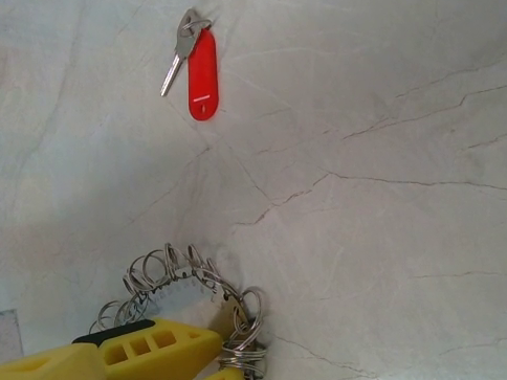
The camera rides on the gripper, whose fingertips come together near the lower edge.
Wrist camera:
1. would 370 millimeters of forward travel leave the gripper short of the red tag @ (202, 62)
no
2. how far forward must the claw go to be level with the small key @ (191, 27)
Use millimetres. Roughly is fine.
175 millimeters
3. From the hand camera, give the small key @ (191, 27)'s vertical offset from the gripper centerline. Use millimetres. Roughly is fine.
up 62 millimeters
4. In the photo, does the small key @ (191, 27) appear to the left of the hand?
yes
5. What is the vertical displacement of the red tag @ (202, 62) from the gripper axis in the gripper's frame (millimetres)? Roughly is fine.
up 45 millimeters
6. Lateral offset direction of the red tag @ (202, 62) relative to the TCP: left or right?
left
